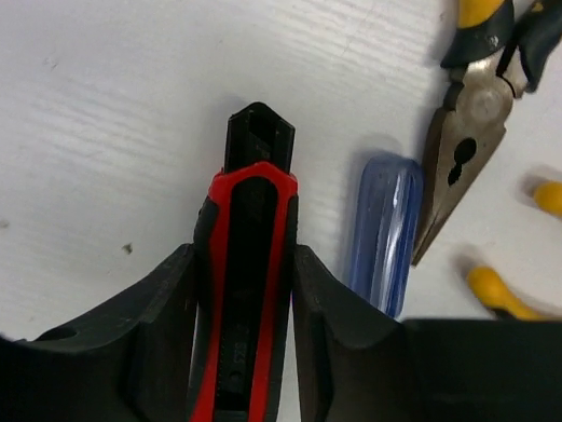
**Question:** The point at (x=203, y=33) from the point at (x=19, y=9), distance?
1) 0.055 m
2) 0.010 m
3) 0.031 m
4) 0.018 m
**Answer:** 1

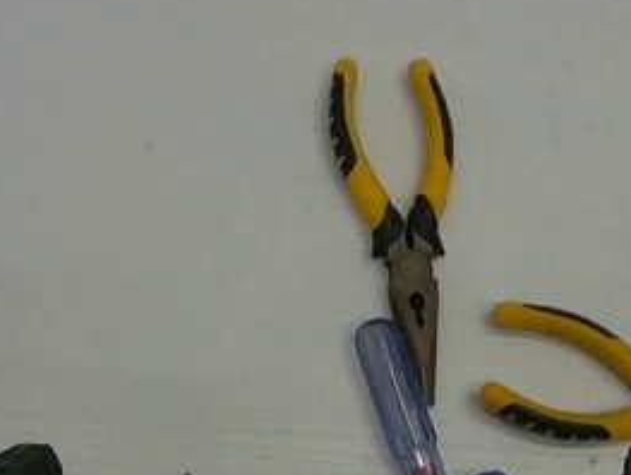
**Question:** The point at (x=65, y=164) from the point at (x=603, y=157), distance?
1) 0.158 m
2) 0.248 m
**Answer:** 2

